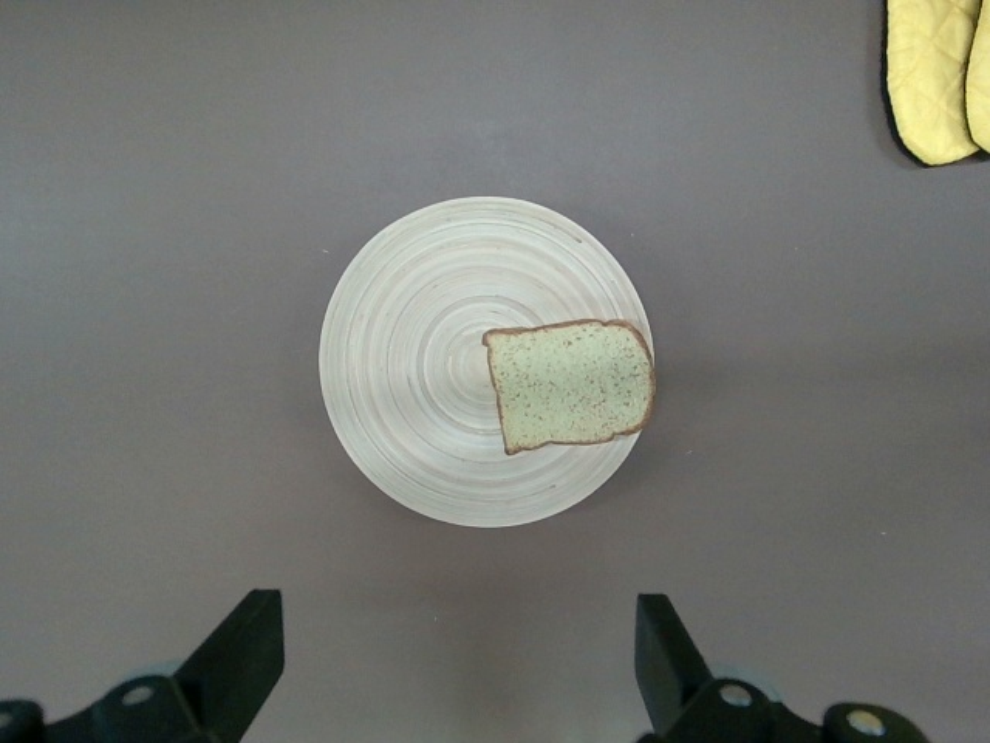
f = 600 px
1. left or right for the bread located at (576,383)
right
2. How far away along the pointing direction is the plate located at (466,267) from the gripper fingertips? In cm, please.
37.9
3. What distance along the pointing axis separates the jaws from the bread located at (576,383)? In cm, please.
36.3
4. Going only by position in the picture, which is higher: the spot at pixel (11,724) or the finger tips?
the finger tips
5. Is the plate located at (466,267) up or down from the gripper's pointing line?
up
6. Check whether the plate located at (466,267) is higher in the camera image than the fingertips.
yes
